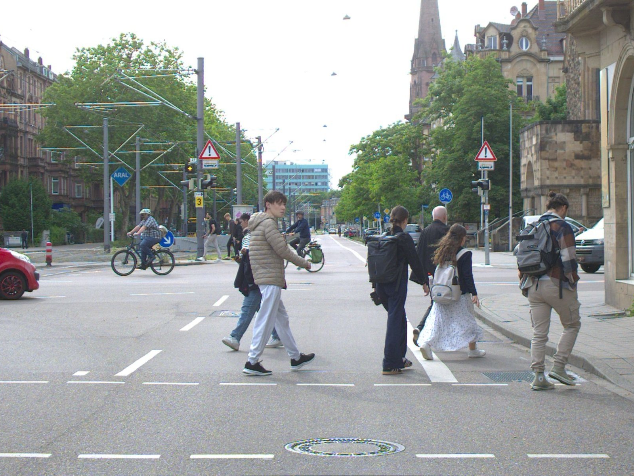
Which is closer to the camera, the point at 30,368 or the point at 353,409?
the point at 353,409

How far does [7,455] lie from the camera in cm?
859

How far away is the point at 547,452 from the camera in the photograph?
882cm

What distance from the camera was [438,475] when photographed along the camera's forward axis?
313 inches

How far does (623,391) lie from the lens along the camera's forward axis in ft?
39.9

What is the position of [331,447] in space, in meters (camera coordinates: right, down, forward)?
(0.09, 1.37, 8.98)

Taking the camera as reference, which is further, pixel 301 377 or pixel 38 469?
pixel 301 377

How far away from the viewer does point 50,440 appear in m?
9.17

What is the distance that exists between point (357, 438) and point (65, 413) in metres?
2.53

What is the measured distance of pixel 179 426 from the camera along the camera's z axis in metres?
9.89

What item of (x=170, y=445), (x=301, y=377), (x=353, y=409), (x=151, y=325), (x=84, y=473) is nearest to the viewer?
(x=84, y=473)

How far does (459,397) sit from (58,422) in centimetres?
355

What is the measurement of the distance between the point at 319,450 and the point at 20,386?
4.31m

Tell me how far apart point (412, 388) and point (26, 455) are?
462 centimetres

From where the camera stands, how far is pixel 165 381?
42.0ft

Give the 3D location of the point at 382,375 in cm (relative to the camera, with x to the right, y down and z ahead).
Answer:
(66, 136, 1349)

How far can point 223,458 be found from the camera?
28.3 feet

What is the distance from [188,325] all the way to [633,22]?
311 inches

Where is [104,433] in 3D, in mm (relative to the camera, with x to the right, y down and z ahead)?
(-1481, 1350, 9489)

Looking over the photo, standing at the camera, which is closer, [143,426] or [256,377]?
[143,426]

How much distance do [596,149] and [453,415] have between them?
63.2m

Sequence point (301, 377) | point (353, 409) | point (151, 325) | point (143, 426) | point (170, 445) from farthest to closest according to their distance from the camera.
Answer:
1. point (151, 325)
2. point (301, 377)
3. point (353, 409)
4. point (143, 426)
5. point (170, 445)

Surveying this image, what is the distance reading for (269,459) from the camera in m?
8.51
